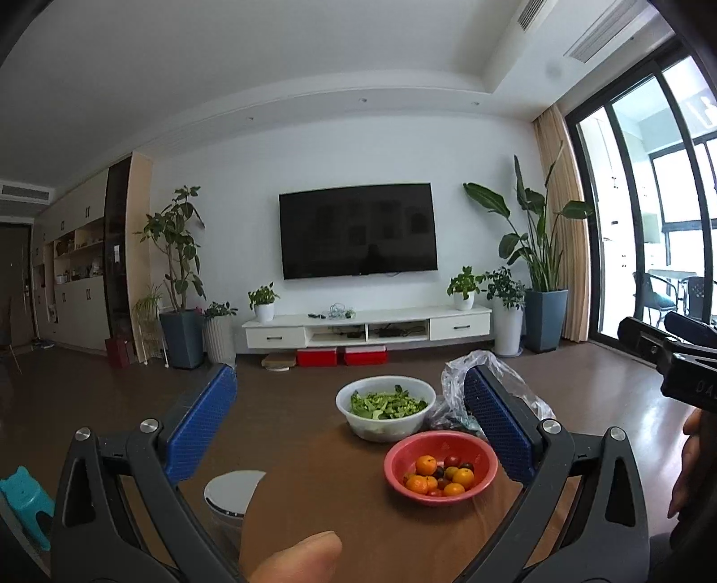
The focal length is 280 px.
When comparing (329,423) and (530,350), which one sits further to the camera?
(530,350)

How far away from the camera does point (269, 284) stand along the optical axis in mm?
2476

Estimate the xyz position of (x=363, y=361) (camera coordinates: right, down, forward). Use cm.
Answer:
(11.0, 61.0, 224.4)

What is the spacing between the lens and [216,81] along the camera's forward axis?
72.23 inches

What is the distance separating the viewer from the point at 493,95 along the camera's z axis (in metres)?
1.908

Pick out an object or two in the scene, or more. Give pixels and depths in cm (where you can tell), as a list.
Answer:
- round brown table (340, 506): 36.1 cm
- white bin (233, 493): 53.2 cm
- red bowl (488, 467): 35.0 cm
- clear plastic bag (453, 381)

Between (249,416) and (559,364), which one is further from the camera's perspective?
(559,364)

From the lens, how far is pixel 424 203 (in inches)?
90.28

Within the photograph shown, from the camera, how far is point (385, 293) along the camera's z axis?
2432 mm

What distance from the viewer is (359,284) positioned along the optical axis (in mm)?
2442

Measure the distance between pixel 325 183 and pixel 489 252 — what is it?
5.430 feet

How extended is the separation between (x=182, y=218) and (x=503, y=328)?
10.233 feet

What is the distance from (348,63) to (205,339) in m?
2.806

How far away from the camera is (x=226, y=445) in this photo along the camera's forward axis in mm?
1189

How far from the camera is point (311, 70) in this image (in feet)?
6.413

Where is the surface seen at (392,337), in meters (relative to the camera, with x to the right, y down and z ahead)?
(0.341, 0.399, 2.164)

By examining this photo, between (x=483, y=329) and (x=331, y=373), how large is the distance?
128.9 centimetres

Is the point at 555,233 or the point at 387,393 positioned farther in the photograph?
the point at 555,233
